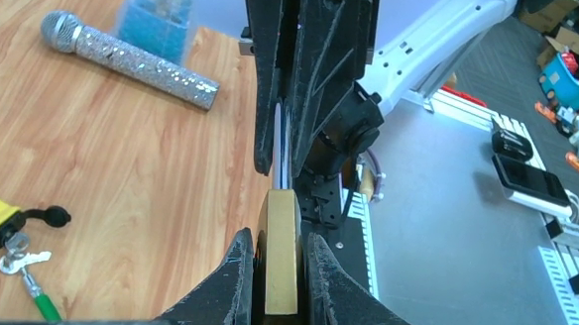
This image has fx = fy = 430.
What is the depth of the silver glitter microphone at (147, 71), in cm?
52.2
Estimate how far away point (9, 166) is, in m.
0.438
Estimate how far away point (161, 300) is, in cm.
42.0
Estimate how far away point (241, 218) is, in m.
0.516
